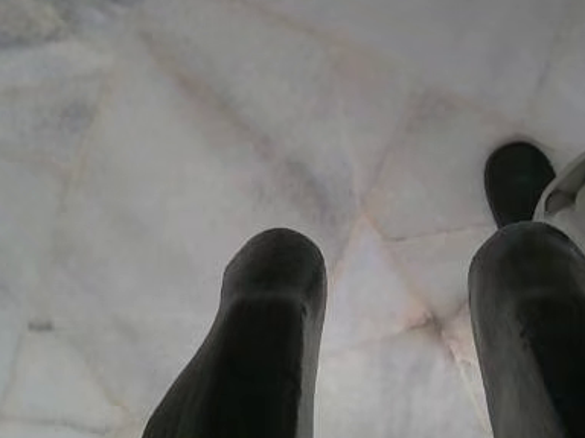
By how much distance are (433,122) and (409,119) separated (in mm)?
23

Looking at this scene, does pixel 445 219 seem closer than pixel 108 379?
Yes

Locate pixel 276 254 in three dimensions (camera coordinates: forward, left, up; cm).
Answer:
(8.9, 0.2, -0.5)

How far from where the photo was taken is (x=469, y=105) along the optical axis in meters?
0.55

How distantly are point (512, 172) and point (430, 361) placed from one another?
0.20 meters

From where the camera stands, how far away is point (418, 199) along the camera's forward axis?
57.9 centimetres

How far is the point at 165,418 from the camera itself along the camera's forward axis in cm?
6.4

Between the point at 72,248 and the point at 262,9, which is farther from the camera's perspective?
the point at 72,248

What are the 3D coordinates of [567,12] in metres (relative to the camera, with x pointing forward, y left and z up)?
(0.521, -0.239, 0.180)

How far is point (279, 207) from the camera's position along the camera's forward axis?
2.004ft

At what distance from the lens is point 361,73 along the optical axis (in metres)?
0.57

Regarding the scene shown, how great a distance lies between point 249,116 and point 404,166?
0.512ft

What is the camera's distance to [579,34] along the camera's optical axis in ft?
1.71

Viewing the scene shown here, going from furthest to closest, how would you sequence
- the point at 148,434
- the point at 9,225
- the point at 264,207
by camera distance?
the point at 9,225
the point at 264,207
the point at 148,434

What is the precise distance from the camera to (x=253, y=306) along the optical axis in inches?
2.98

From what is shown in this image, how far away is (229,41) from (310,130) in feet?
0.37

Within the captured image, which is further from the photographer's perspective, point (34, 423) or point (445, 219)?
point (34, 423)

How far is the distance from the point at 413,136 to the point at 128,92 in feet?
0.92

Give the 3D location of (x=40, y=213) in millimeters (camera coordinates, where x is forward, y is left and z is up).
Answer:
(672, 261, 5)

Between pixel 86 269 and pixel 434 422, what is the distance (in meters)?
0.40

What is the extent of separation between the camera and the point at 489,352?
84mm

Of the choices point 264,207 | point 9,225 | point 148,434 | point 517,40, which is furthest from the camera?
point 9,225

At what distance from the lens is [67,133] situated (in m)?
0.65
